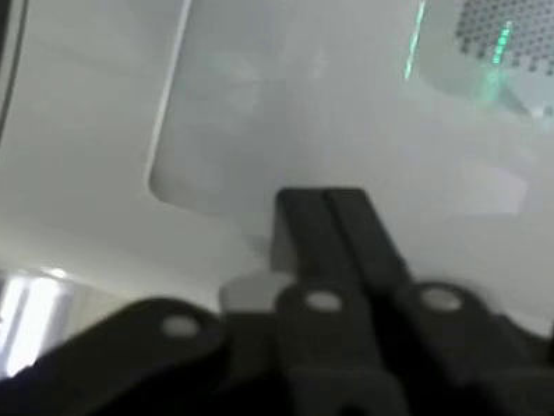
Question: Work out how far pixel [31, 17] is from pixel [270, 310]. Use centimeters.
Answer: approx. 8.0 centimeters

Question: What depth does the camera see pixel [473, 316] at, in centimeters?
Answer: approx. 12.7 centimeters

Question: What's the z-distance of pixel [345, 404] from the camera, in centimeters?
Answer: approx. 10.0 centimeters

